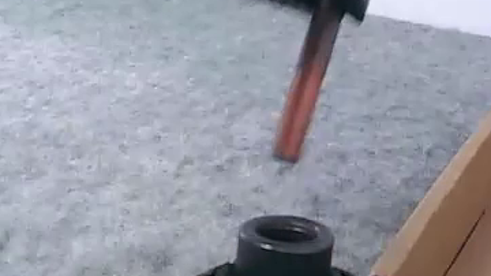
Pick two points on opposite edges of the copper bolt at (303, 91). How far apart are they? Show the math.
Actual span: about 4.7 cm
Edge pixels: (283, 158), (331, 3)
Apparent span = sqrt((331 - 283)^2 + (158 - 3)^2) = 162 px
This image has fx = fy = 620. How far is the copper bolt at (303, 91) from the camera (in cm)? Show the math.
Depth = focal length * actual span / apparent span = 620 * 4.7 / 162 = 18.0 cm
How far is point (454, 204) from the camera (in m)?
0.206
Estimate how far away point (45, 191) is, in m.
0.272
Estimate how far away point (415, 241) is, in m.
0.175
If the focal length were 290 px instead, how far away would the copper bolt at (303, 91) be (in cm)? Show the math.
Depth = focal length * actual span / apparent span = 290 * 4.7 / 162 = 8.4 cm
